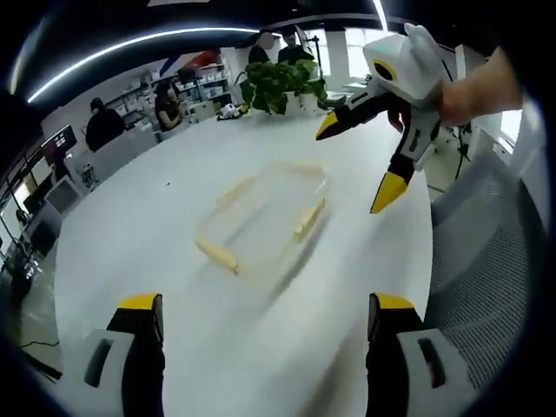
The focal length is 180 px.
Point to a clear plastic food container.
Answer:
(263, 219)

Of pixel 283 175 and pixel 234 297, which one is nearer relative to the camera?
pixel 234 297

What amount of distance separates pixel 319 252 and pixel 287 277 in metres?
0.055

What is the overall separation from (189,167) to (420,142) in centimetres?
55.7

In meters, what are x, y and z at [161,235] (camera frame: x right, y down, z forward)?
(-0.216, 0.047, 0.301)

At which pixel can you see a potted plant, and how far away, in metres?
(276, 84), 0.609 metres

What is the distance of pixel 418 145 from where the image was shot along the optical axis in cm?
13.2

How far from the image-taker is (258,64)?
59.1cm

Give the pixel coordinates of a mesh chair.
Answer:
[486, 261]

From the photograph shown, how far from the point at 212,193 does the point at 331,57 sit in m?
5.176

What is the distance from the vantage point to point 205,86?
117.08 inches

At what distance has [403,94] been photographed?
0.135m

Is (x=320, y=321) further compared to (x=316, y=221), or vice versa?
(x=316, y=221)

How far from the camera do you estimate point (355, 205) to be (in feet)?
0.950

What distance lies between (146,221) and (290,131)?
52.2 centimetres

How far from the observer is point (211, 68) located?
9.350 feet

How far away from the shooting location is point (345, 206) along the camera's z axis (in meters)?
0.292

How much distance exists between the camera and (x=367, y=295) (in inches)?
6.99

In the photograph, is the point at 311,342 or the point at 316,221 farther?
the point at 316,221

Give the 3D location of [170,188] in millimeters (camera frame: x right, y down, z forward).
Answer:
(-276, -60, 432)

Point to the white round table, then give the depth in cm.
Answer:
(130, 234), 31.8 cm
